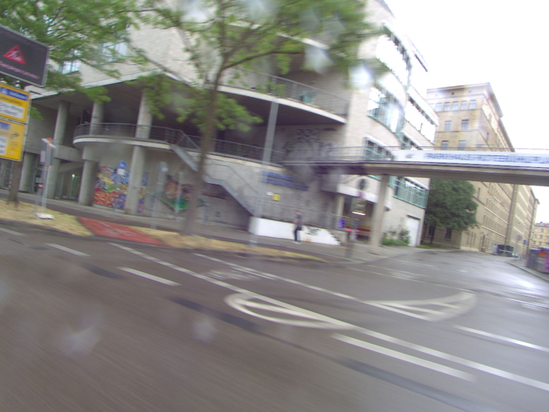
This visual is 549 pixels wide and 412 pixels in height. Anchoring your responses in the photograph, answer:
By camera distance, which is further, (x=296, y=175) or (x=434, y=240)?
(x=434, y=240)

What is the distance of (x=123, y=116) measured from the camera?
33522mm

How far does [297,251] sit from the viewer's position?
15300mm

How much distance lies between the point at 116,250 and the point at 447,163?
1586 centimetres

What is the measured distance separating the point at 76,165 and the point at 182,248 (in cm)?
3065

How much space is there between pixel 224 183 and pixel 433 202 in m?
37.1

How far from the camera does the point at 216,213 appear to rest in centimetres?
2318

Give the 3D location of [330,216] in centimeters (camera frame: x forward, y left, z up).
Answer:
(2587, -429, -79)

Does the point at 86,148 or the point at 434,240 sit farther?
the point at 434,240

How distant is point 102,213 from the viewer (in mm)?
21328

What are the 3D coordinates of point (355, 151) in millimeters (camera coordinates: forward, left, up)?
(24944, -5969, 3803)

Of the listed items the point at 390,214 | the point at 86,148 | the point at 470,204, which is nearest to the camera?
the point at 86,148

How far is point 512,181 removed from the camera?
16313 millimetres

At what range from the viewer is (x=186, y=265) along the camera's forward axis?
8684 mm

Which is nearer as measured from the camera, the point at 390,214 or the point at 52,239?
the point at 52,239

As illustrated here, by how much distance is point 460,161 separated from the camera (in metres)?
17.0

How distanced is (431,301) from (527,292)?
25.5 ft

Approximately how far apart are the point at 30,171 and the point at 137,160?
67.9 feet

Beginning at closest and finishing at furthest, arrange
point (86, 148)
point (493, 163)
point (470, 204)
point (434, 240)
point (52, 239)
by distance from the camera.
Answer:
point (52, 239) < point (493, 163) < point (86, 148) < point (470, 204) < point (434, 240)

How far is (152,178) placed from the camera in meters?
24.0

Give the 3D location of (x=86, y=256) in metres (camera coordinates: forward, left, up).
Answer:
(8.03, 4.45, -1.16)

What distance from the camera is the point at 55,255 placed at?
7604mm

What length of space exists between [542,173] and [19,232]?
801 inches
